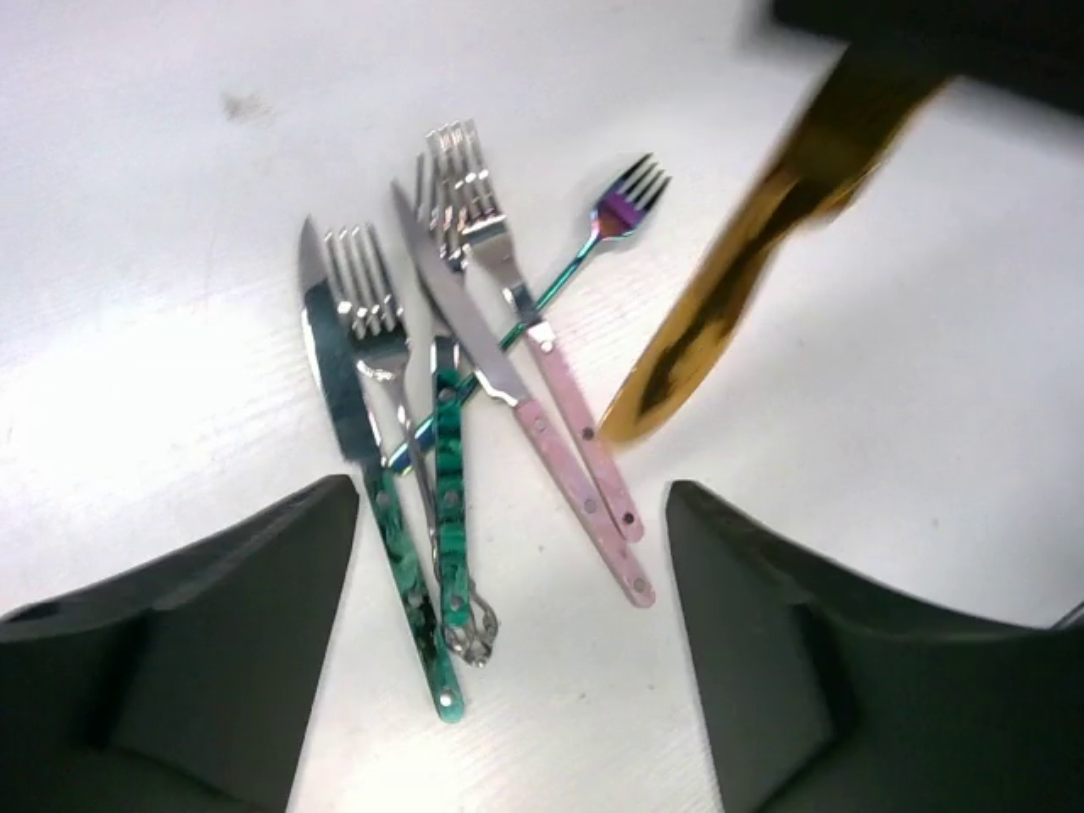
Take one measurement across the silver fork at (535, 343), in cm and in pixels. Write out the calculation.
Real size ~ 19.8 cm
Opposite edges: (444, 129), (603, 503)
Size in the image = sqrt((603 - 444)**2 + (503 - 129)**2) = 406 px
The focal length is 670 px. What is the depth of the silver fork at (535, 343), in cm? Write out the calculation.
Depth = focal length * real size / size in the image = 670 * 19.8 / 406 = 32.7 cm
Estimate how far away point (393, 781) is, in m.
0.29
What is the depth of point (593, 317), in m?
0.33
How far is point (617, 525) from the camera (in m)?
0.32
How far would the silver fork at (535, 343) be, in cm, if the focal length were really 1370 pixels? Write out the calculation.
Depth = focal length * real size / size in the image = 1370 * 19.8 / 406 = 66.8 cm
